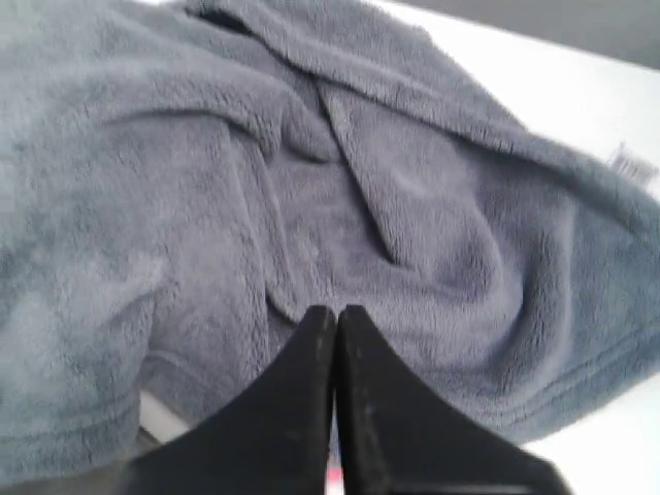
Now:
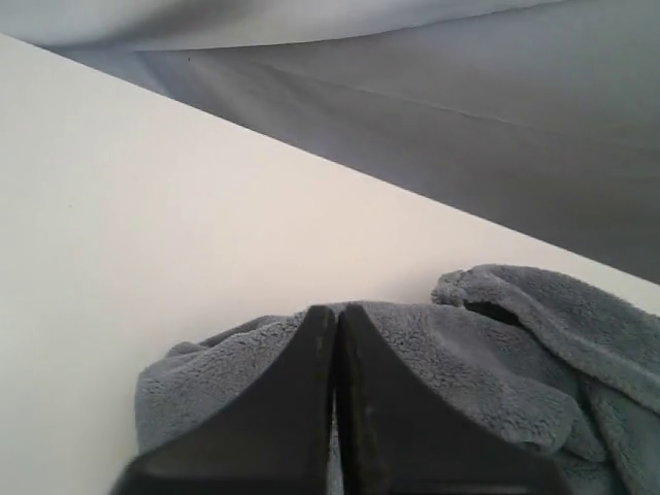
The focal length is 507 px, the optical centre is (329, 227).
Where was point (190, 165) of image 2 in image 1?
out of view
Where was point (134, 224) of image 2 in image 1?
out of view
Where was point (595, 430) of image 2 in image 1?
[330, 130]
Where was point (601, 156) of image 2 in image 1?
out of view
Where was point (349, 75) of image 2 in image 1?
out of view
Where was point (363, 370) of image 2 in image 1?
on the gripper
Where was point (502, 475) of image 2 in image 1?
on the gripper
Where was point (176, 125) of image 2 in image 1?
out of view
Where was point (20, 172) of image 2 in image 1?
out of view
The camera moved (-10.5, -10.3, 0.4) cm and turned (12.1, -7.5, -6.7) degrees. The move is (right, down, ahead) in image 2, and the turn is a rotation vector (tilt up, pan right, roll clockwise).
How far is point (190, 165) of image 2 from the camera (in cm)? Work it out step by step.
Match in image 1: out of view, so can't triangulate
Depth by eye ≈ 43.7 cm
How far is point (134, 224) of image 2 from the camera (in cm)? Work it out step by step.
Match in image 1: out of view, so can't triangulate
Depth by eye ≈ 40.4 cm
